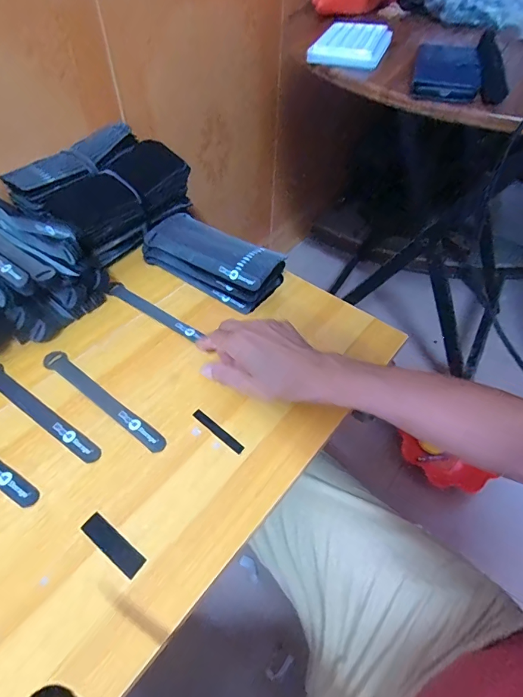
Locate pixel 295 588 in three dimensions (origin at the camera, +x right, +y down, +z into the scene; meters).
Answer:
(0.040, 0.279, 0.471)

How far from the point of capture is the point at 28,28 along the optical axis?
0.541m

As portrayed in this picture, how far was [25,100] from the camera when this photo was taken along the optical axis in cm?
57.9

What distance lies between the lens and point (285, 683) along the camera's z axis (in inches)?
27.56

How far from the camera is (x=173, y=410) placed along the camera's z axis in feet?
1.504

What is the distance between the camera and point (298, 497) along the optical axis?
0.465 meters

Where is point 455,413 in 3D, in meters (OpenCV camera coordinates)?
(0.180, 0.060, 0.377)

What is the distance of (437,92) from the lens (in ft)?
1.550

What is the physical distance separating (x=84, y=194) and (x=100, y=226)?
0.163 ft

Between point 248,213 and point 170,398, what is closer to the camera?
point 170,398

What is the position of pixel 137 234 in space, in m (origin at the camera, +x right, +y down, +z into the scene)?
(-0.191, -0.175, 0.622)

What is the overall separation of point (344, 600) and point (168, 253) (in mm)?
487

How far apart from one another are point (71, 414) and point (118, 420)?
54 millimetres

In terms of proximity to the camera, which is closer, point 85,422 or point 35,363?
point 85,422

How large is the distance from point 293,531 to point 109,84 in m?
0.709

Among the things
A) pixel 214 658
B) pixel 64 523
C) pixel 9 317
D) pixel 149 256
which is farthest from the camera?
pixel 214 658

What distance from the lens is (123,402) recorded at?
46.5 centimetres

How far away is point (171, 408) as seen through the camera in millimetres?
460

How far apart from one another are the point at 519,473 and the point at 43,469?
0.461 meters

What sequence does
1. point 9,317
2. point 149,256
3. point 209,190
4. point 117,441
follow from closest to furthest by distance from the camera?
point 117,441, point 9,317, point 149,256, point 209,190

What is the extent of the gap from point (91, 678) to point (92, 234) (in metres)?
0.533

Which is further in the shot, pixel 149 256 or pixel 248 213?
pixel 248 213

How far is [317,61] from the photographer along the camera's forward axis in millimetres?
559
